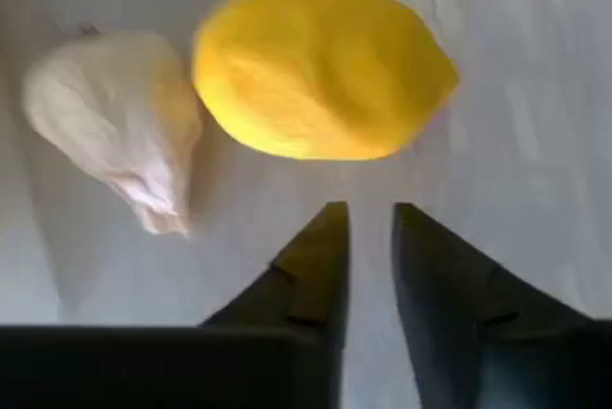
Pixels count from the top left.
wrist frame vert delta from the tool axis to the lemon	32 mm up
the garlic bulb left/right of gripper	left
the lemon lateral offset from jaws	11 mm to the left
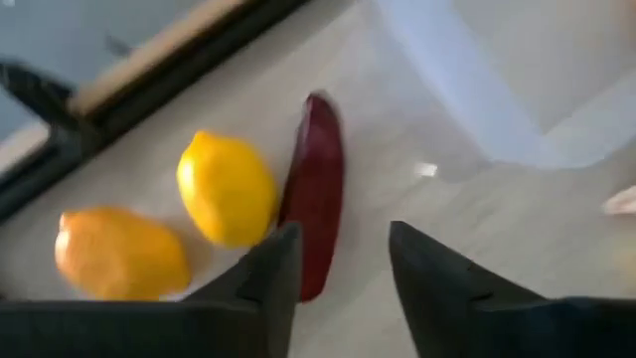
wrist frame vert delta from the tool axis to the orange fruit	36 mm down
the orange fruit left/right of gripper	left
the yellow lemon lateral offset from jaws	59 mm to the left
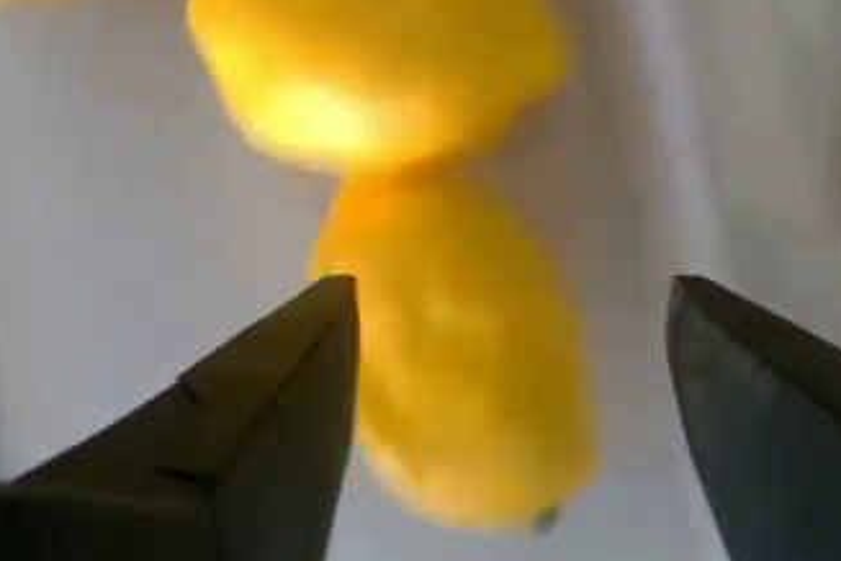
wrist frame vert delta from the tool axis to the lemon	16 mm down
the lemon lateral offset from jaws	9 mm to the left
